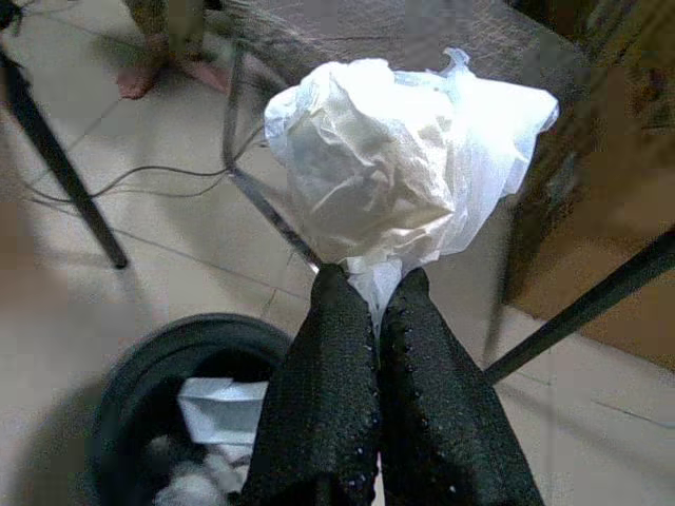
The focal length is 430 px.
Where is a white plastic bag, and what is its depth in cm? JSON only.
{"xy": [402, 160], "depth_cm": 8.3}
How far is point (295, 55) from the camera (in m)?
0.526
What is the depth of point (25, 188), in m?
0.835
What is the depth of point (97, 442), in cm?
41.5
